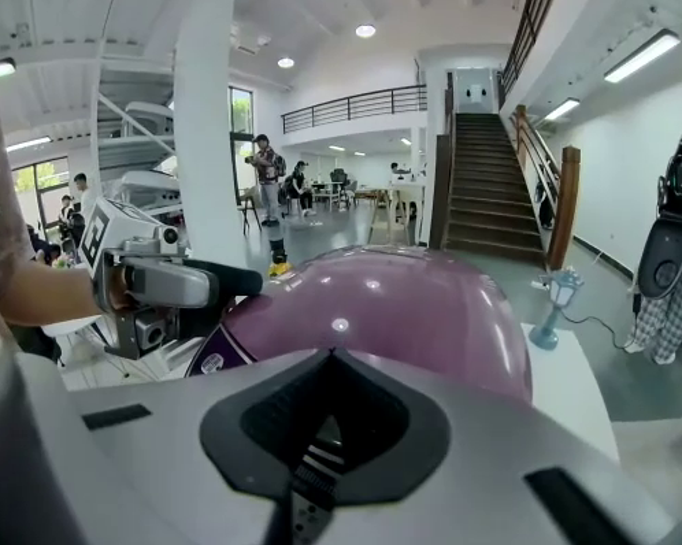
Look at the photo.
**Check which of the point at (460, 103) and the point at (333, 237) is farther from the camera. Return JSON.**
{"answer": "point at (460, 103)"}

**Check which of the point at (264, 119) and the point at (211, 73) is farther from the camera. Return JSON.**
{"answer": "point at (264, 119)"}

**Check which of the point at (315, 91) and the point at (407, 66) is farther from the camera. Return JSON.**
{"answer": "point at (315, 91)"}

**Looking at this photo, what's the depth of the point at (236, 326), in feet? Return JSON.**
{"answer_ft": 0.5}

**How far does the point at (333, 237) sit from the point at (236, 326), in feet? Return JSON.**
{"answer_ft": 10.4}

